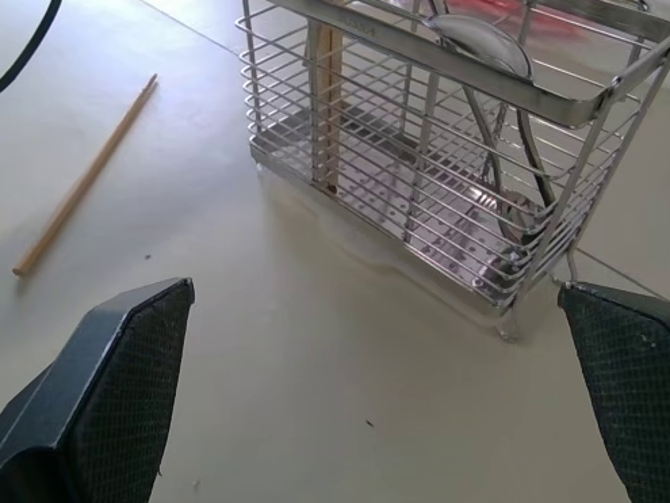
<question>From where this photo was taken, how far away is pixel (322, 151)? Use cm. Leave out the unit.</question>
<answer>32.6</answer>
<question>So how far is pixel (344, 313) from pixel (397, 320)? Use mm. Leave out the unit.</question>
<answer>28</answer>
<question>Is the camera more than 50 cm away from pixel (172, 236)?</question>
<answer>no</answer>
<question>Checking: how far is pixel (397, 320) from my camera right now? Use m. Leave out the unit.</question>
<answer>0.285</answer>
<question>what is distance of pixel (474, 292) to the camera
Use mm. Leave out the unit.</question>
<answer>285</answer>
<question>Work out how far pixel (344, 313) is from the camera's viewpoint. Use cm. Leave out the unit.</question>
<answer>28.7</answer>
